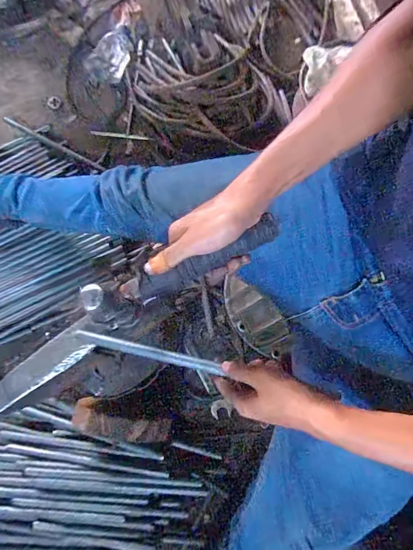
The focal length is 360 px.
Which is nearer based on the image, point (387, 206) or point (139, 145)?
point (387, 206)

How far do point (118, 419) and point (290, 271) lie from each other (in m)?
0.42

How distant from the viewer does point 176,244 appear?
0.36 meters

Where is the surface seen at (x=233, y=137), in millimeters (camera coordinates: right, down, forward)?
(64, -331, 871)

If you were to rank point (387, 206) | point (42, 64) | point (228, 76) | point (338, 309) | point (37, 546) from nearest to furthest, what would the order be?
point (387, 206)
point (338, 309)
point (37, 546)
point (228, 76)
point (42, 64)

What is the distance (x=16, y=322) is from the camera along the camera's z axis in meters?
0.81

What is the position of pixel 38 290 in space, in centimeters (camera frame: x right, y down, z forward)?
(-38.2, 3.5, 82.3)

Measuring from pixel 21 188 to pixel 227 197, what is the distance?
22.87 inches

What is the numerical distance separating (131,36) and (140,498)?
1187 millimetres

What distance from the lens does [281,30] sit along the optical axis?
41.74 inches

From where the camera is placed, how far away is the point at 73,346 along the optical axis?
1.619ft

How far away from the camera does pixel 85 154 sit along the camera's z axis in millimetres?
949

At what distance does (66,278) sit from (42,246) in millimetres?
98

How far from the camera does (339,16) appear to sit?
1027 millimetres

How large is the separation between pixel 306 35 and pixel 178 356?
3.475 feet

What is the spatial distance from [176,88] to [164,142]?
13.9cm

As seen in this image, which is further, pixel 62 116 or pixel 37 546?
pixel 62 116

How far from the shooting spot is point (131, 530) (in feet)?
2.23

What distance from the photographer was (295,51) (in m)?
1.04

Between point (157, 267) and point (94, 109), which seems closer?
point (157, 267)

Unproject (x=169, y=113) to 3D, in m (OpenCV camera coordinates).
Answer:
(-0.091, -0.393, 0.880)

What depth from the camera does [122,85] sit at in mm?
982

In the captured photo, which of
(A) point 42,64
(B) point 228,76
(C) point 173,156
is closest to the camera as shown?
(B) point 228,76
